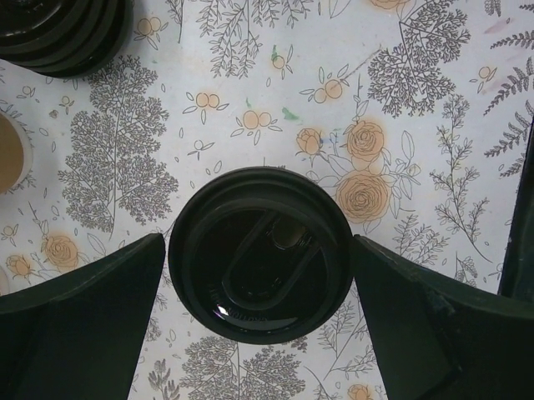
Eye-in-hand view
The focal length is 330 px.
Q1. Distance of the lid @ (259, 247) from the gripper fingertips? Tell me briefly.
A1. The gap from the gripper tips to the lid @ (259, 247) is around 0.7 cm.

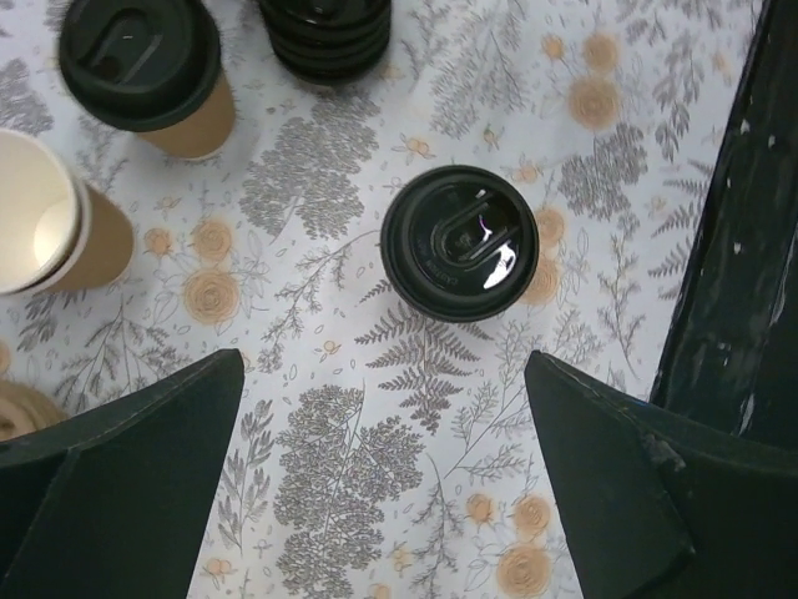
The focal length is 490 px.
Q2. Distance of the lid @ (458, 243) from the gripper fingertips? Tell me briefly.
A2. The gap from the gripper tips to the lid @ (458, 243) is around 12.9 cm.

